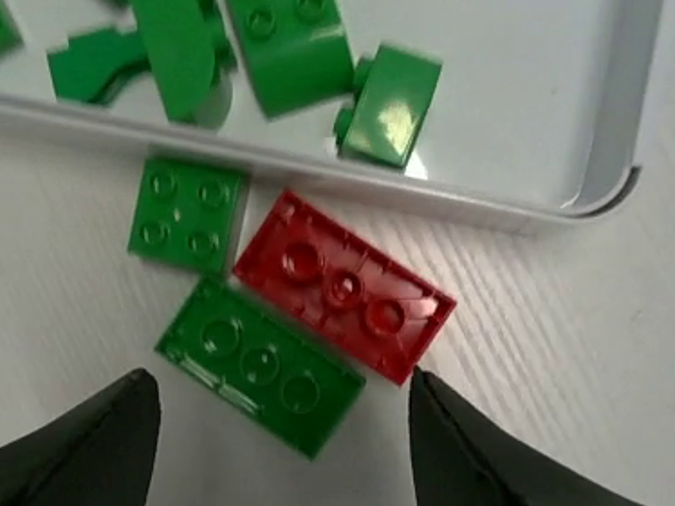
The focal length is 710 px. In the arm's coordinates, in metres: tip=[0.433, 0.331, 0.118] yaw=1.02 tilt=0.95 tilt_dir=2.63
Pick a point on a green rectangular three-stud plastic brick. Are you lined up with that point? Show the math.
Green rectangular three-stud plastic brick: at (258, 364)
Where the gripper would land if it went straight down: (306, 372)
Offset right in the image ≈ -0.015 m
Offset up in the image ≈ 0.002 m
Image right, in the arm's axes = (cos(yaw), sin(yaw)) = (cos(1.02), sin(1.02)) = (0.523, 0.852)
Image up, in the arm's axes = (-sin(yaw), cos(yaw)) = (-0.852, 0.523)
Move = offset right × image right + offset up × image up = -0.015 × (0.523, 0.852) + 0.002 × (-0.852, 0.523) = (-0.010, -0.012) m
New position = tip + move = (0.433, 0.331) + (-0.010, -0.012) = (0.423, 0.319) m
Length of the move = √((-0.010)² + (-0.012)²) = 0.016 m
Lined up (within 0.02 m)? 0.016 < 0.02, so yes
